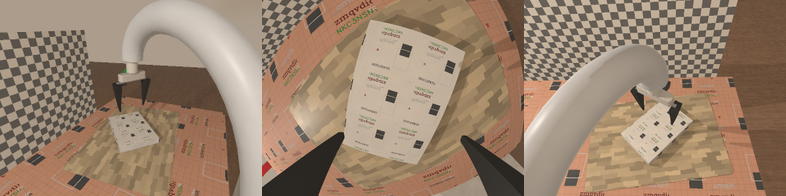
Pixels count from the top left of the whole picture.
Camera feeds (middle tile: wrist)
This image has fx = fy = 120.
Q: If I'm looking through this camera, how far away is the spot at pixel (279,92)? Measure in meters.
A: 0.221 m
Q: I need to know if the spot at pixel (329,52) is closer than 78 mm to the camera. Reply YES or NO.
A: NO
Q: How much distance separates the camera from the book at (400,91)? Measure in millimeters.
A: 172 mm
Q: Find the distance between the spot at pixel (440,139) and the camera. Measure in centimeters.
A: 21.8 cm
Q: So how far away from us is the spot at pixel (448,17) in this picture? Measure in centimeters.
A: 15.6 cm
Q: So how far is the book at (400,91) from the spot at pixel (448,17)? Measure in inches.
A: 6.5 in
